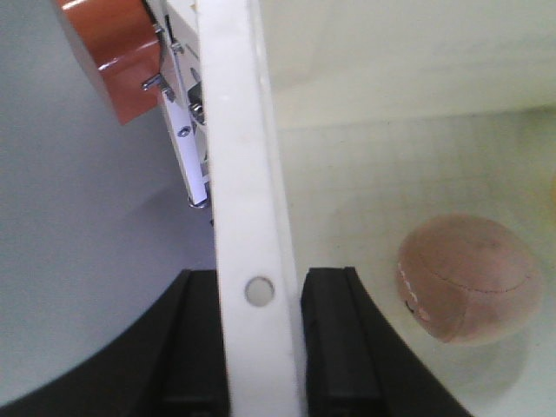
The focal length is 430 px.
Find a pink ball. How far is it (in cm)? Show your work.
Location: (470, 278)
Opposite edges: (413, 315), (522, 242)
Size in the image = √((522 − 413)² + (315 − 242)²) = 131 px
True size ≈ 8.1 cm
Distance = focal length × true size / size in the image = 430 × 8.1 / 131 = 26.6 cm
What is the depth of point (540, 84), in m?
0.33
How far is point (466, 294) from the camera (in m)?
0.25
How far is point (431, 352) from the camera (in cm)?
28.9
